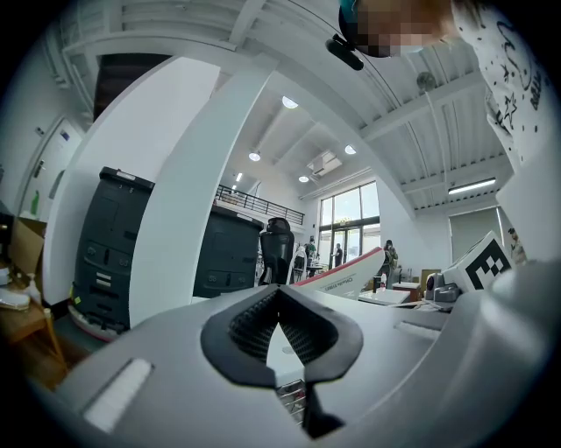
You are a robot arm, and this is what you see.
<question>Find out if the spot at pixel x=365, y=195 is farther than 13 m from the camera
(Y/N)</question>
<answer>N</answer>
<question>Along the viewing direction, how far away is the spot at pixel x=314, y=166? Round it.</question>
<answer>about 6.1 m</answer>
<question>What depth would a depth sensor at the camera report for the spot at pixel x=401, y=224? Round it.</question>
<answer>about 3.7 m</answer>
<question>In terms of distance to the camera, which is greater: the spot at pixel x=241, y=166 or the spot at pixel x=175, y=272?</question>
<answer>the spot at pixel x=241, y=166</answer>
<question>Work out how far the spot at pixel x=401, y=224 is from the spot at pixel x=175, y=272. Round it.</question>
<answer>about 5.7 m</answer>
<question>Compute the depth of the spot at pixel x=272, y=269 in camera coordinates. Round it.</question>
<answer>about 1.3 m</answer>
